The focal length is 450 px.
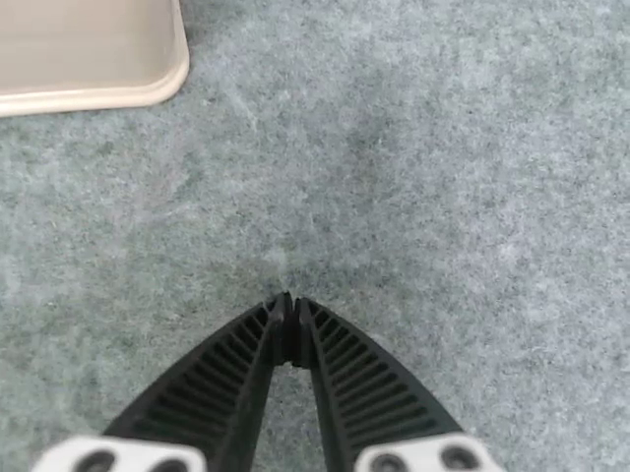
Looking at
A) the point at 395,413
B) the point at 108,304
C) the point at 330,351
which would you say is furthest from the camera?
the point at 108,304

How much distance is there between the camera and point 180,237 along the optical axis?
144mm

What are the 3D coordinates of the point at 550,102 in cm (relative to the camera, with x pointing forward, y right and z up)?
(18.5, 9.9, 5.3)

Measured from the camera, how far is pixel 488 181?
17.1 centimetres

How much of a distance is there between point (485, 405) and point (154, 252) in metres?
0.121

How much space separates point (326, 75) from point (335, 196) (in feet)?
0.155

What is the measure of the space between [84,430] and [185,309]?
0.043 meters

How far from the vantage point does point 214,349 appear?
102mm

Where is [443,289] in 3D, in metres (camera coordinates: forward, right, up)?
(0.158, 0.047, -0.021)

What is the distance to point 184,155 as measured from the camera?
0.150m

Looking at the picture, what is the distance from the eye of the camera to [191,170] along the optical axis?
0.150 m

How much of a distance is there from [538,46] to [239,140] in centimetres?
13.5

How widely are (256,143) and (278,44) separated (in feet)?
0.132

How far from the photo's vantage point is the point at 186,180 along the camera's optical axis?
149 millimetres

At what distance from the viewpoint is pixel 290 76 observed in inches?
6.49

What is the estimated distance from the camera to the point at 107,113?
0.488ft

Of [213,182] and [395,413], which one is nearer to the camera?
[395,413]

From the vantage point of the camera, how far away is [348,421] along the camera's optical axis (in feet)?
0.276

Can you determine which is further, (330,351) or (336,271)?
(336,271)

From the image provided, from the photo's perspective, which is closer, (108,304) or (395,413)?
(395,413)

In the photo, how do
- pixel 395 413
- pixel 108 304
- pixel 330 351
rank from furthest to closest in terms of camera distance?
1. pixel 108 304
2. pixel 330 351
3. pixel 395 413

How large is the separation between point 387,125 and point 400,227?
0.130 ft

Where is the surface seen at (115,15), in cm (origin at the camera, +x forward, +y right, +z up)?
(11.2, -4.9, 5.4)
